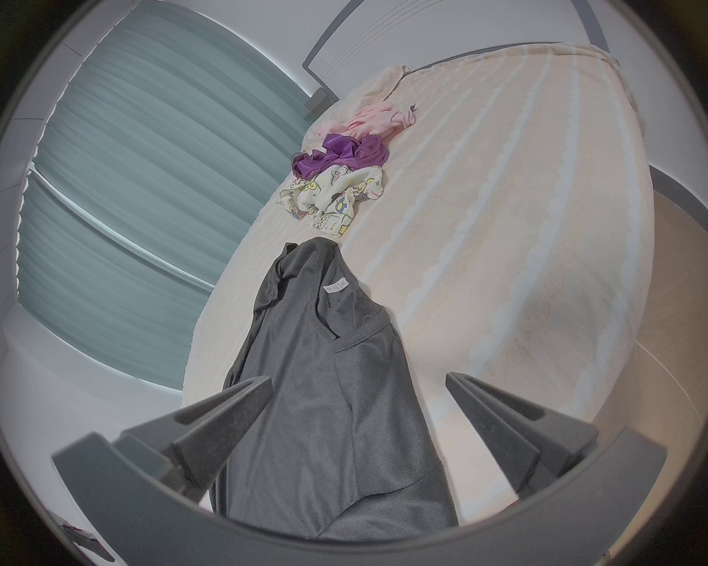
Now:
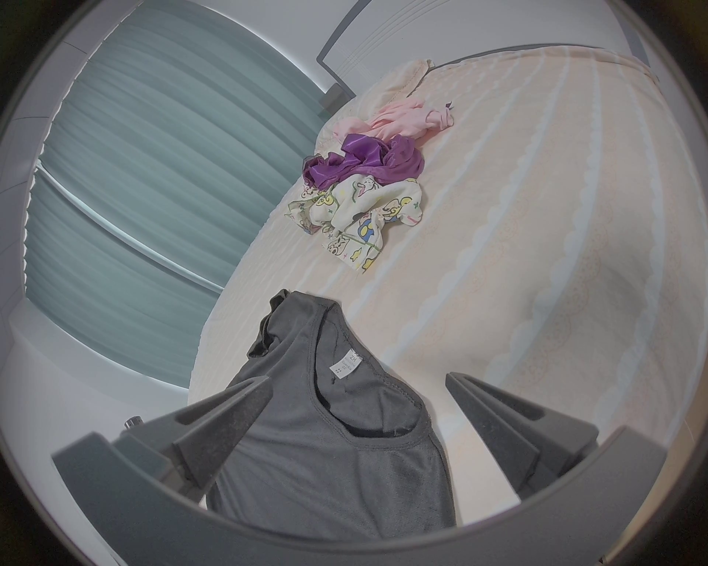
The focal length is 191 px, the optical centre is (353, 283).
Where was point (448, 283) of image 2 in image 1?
[398, 230]
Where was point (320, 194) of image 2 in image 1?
[306, 183]
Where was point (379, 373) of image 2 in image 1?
[350, 296]
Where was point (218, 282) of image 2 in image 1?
[211, 281]
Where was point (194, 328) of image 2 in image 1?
[186, 328]
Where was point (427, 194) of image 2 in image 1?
[387, 175]
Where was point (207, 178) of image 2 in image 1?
[198, 179]
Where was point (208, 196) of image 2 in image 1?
[199, 196]
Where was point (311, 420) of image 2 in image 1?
[299, 352]
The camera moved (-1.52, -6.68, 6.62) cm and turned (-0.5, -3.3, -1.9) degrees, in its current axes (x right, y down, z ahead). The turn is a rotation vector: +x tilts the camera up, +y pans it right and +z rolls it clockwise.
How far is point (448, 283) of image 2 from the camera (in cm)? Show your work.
In image 1: (398, 230)
Lens distortion: small
With the camera's turn undone = (398, 230) rotated by (0.5, 3.3, 1.9) degrees = (412, 229)
Disparity in y = 229 - 283 = -54 px
Pixels from centre = 229 - 283 = -54 px
Depth = (focal length · move down - pixels from centre · move ahead) / disparity = (191 · (-6.68) - (-54) · 6.62) / (-54) = (-1275.88 - (-357.48)) / (-54) = -918.4 / (-54) = 17.0 cm
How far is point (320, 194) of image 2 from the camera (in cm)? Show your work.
In image 1: (306, 183)
Lens distortion: too large to triangulate
Depth by eye ≈ 33.2 cm
